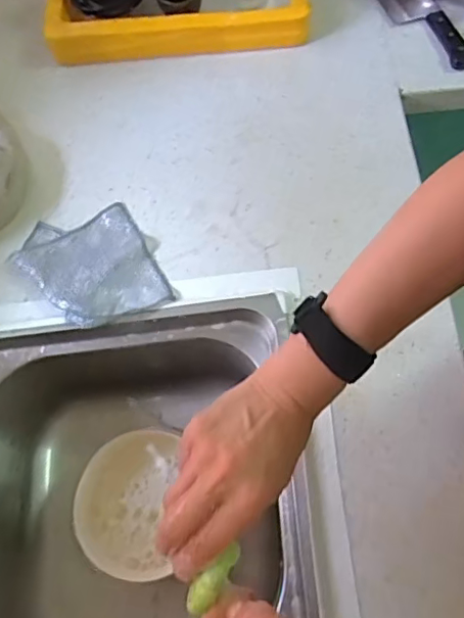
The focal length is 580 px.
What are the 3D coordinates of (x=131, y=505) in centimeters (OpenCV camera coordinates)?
(-9.9, 19.7, 63.6)

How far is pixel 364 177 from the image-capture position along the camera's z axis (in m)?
0.654

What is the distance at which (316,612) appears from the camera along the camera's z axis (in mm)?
515

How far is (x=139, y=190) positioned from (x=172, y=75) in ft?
0.601

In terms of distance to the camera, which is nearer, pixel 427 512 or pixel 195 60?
pixel 427 512

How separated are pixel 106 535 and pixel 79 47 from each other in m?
0.573

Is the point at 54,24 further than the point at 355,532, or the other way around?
the point at 54,24

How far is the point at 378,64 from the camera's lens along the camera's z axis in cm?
72.3

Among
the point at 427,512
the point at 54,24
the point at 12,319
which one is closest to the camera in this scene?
the point at 427,512

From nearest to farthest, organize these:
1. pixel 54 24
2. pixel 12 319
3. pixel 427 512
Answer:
1. pixel 427 512
2. pixel 12 319
3. pixel 54 24

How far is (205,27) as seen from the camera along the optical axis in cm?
70.4

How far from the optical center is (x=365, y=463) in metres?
0.549

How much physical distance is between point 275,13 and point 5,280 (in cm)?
45.9

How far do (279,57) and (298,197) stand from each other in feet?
0.732

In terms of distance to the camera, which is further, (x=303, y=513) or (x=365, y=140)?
(x=365, y=140)

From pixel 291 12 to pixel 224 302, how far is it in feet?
1.295

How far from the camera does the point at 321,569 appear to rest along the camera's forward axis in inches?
20.75

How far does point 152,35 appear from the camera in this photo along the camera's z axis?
71.7cm

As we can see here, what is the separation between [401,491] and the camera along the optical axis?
53.7 cm

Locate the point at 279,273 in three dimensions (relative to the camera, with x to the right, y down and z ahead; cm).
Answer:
(5.3, -4.1, 62.4)

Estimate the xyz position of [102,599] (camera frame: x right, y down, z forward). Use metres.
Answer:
(-0.132, 0.304, 0.675)

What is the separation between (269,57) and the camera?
0.744 metres

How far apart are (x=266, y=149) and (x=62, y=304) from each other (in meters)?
0.294
